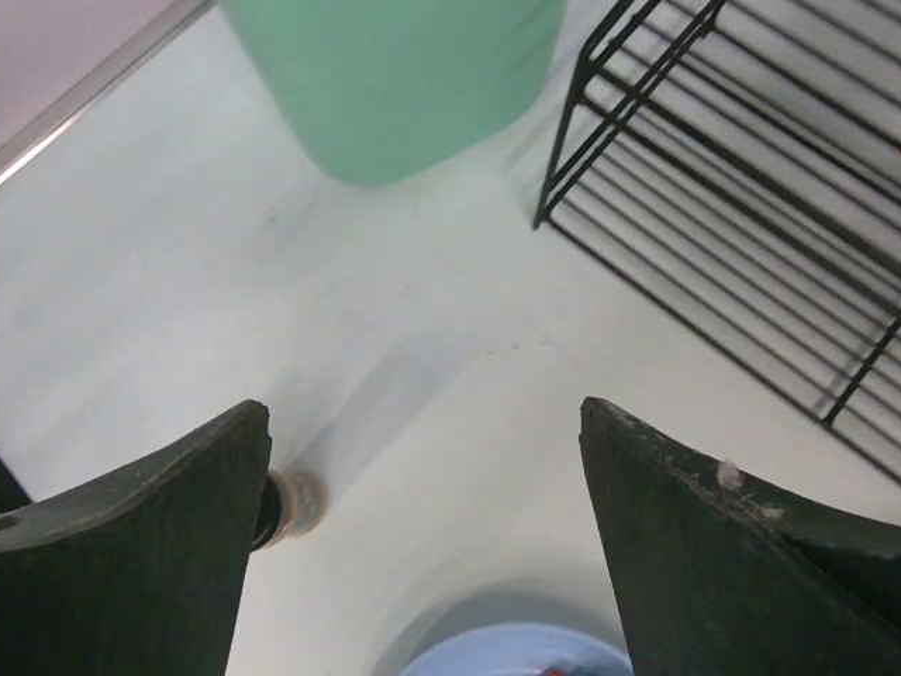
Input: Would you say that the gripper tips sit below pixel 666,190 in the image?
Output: yes
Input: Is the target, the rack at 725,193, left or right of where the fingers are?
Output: right
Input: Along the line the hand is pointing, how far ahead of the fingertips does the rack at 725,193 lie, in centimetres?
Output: 24.9 centimetres
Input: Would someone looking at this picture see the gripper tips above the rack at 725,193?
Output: no
